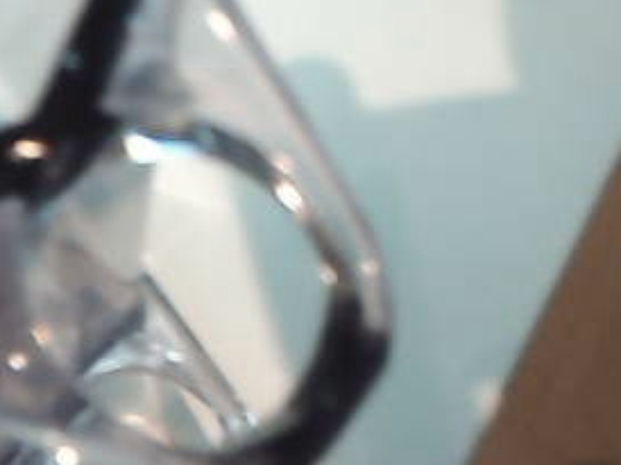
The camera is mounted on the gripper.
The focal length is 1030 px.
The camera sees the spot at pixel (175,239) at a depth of 17.4cm.
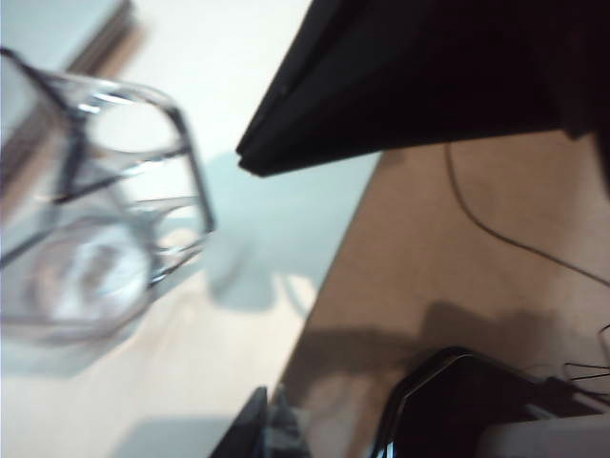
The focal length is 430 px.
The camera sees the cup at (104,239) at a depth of 20.9cm.
